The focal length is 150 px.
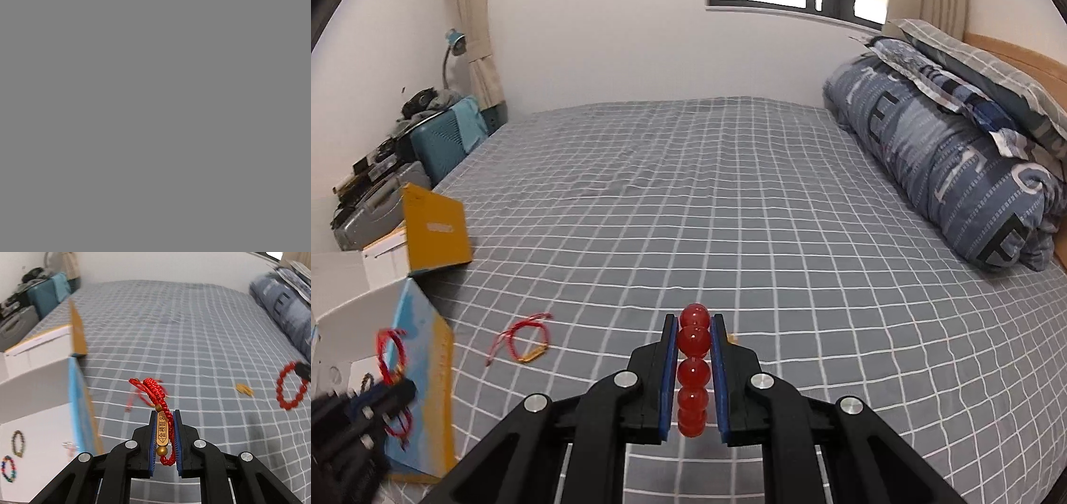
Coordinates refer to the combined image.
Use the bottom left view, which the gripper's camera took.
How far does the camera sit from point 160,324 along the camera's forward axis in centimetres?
60.6

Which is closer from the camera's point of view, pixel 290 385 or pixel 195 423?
pixel 195 423

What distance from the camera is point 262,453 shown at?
0.224 meters

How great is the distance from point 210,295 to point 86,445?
102.6 cm

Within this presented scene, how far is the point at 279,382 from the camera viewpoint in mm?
184

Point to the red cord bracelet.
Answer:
[163,413]

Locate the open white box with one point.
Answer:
[33,406]

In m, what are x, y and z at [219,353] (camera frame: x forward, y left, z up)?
(0.462, -0.209, 0.081)

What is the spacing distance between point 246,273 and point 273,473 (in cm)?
127.7

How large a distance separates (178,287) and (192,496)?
1.112 meters

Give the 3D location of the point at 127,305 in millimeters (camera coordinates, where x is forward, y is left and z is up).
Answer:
(769, 161, 404)

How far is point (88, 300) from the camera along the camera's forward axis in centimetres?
84.1

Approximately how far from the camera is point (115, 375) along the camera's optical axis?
14.98 inches

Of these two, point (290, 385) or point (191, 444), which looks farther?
point (290, 385)

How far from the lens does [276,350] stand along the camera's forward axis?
1.625ft

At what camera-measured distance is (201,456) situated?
6.6cm

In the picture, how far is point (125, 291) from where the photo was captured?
2.910ft

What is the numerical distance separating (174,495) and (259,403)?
291mm

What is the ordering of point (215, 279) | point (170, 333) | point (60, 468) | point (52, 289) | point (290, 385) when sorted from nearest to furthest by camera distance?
point (60, 468), point (290, 385), point (170, 333), point (52, 289), point (215, 279)
